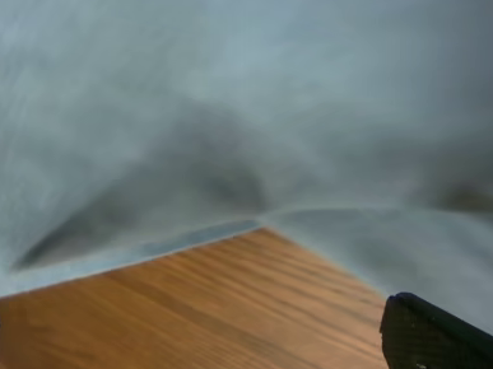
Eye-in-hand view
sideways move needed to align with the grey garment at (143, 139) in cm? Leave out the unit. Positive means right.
-1.9
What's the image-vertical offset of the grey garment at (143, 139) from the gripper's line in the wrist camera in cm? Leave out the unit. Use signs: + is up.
0.9
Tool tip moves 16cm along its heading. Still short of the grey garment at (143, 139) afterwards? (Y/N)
N
